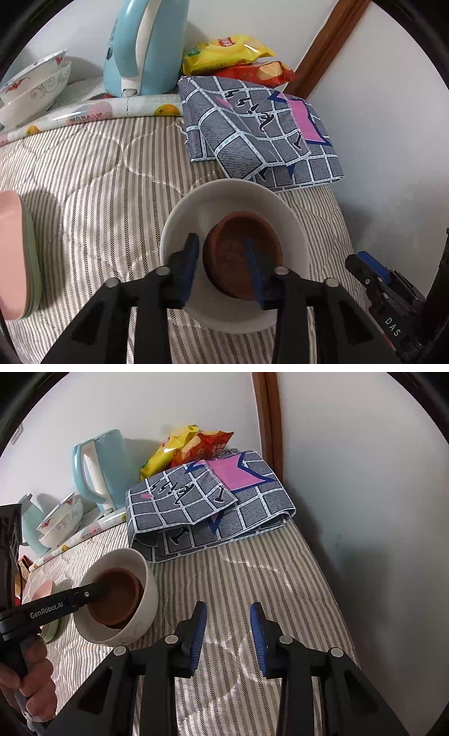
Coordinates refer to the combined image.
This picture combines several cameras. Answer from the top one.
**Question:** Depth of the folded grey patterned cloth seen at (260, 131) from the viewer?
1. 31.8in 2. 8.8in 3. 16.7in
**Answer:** 2.

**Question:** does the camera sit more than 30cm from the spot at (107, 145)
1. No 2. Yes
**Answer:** 1.

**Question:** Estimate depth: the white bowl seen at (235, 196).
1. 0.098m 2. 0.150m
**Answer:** 2.

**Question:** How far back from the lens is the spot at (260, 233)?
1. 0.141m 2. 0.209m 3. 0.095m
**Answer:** 1.

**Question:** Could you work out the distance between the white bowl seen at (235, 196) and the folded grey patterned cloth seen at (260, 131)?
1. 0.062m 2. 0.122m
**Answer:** 2.

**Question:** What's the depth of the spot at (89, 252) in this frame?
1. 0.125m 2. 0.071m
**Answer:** 1.

